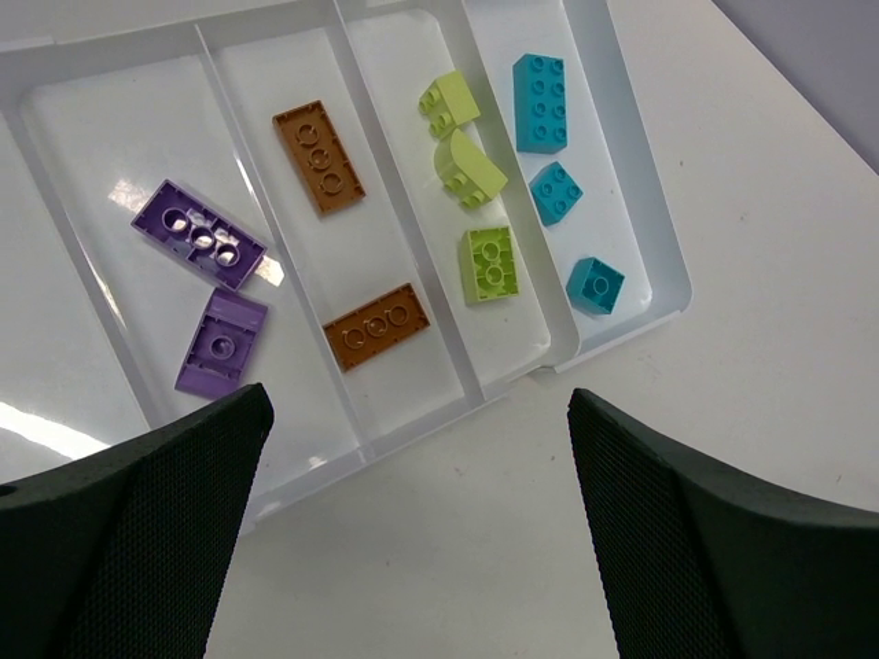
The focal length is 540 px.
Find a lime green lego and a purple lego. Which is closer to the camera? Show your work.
Lime green lego: pixel (449, 106), depth ≈ 33.8 cm
Purple lego: pixel (202, 239), depth ≈ 29.7 cm
Compare the depths: 29.7 < 33.8
Closer to the camera: purple lego
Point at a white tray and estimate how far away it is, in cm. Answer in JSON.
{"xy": [124, 113], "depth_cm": 30.2}
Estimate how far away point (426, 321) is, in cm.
35.5
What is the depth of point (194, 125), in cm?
31.4
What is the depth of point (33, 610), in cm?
6.6
